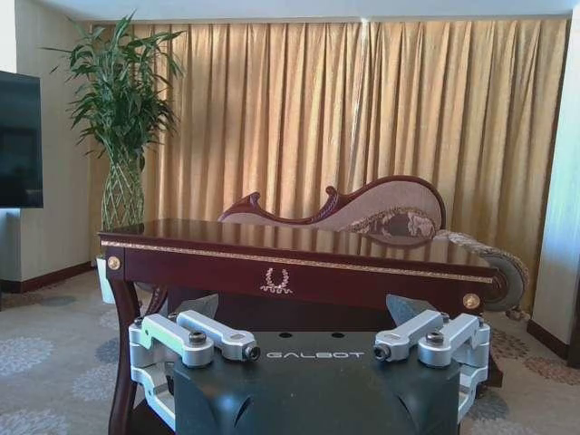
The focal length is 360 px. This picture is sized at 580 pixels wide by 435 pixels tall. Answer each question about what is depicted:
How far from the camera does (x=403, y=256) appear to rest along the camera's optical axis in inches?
40.16

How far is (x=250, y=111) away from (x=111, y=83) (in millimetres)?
1154

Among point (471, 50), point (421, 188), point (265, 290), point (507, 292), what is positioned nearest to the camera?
point (265, 290)

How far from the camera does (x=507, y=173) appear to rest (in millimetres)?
2929

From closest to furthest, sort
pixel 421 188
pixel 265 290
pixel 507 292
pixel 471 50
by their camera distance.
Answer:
pixel 265 290
pixel 507 292
pixel 421 188
pixel 471 50

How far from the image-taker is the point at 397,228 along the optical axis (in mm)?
2259

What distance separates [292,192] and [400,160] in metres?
0.972

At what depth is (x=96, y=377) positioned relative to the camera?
5.816ft

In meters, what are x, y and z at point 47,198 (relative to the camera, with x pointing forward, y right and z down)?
(2.991, -2.032, -0.179)

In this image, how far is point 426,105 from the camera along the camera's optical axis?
2.978 m

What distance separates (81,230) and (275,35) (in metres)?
2.584

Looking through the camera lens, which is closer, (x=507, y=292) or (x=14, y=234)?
(x=507, y=292)

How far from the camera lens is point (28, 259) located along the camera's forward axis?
286.2 cm

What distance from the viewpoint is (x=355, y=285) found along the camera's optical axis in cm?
100.8

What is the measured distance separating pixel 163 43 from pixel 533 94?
320.2cm

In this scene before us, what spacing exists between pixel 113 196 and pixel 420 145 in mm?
2529

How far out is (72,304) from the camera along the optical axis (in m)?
2.658

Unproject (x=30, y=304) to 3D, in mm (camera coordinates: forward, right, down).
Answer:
(2616, -1907, 628)

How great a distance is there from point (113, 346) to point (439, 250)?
1.847 metres

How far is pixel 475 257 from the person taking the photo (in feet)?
3.496

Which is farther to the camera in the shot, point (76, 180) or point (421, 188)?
point (76, 180)

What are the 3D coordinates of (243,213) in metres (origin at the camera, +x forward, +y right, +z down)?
(2.694, -0.325, -0.049)
